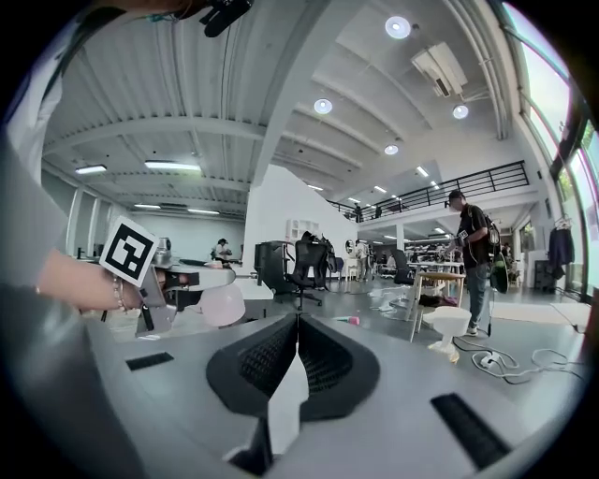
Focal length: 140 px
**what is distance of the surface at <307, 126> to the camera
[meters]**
5.050 m.

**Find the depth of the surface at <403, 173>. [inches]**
Approximately 220.4 in.

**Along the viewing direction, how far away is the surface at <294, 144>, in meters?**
5.799 m or so.

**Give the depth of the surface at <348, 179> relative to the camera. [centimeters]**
It's about 800.8 cm away.

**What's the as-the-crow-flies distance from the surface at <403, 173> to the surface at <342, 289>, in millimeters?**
About 6491 mm.

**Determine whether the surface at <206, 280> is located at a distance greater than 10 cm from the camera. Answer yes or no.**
Yes

